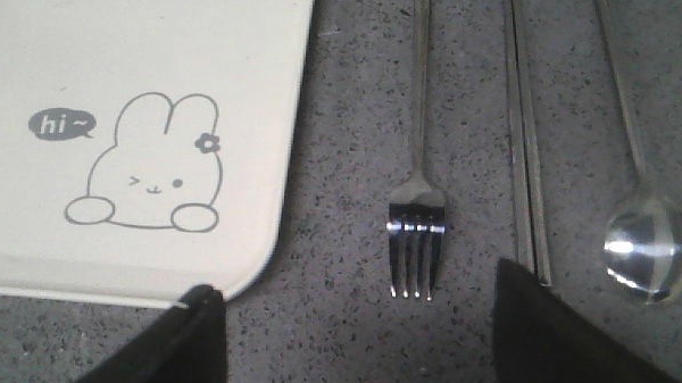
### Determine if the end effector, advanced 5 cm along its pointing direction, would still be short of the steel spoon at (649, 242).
Yes.

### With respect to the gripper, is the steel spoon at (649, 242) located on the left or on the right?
Right.

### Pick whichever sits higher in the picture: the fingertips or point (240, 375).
The fingertips.

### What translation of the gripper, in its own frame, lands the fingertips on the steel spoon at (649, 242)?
Right: 12.2 cm, then down: 4.3 cm, then forward: 11.6 cm.

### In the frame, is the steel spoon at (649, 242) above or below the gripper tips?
Above.

